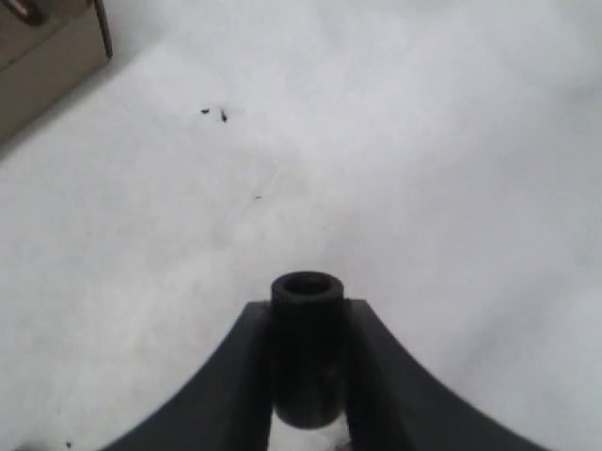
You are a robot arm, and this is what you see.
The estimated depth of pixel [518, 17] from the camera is 13.5 inches.
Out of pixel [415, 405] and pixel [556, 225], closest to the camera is pixel [415, 405].
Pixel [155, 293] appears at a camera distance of 9.4 inches.
